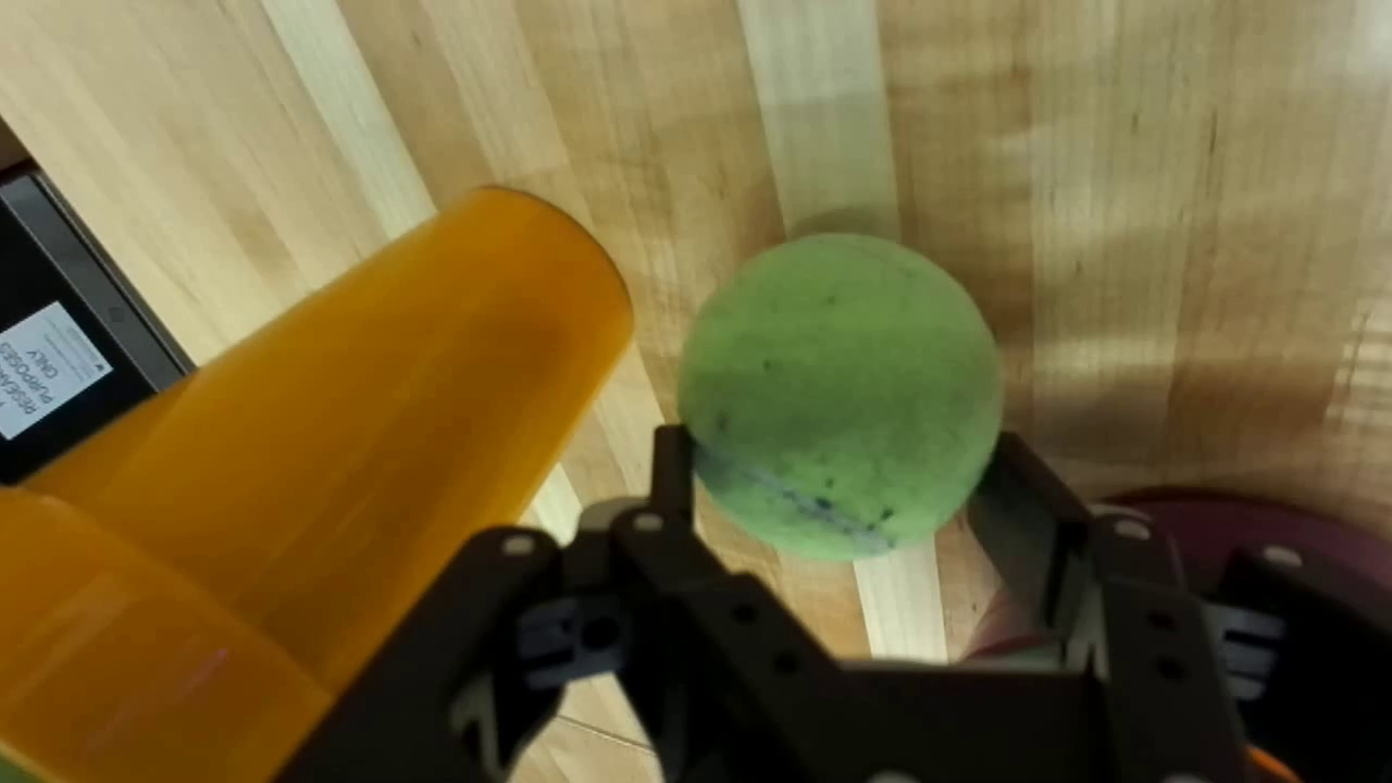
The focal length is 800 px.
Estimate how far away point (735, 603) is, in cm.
9.5
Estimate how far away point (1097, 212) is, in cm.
14.8
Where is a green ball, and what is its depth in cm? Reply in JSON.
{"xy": [839, 384], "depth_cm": 13.1}
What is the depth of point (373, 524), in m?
0.14
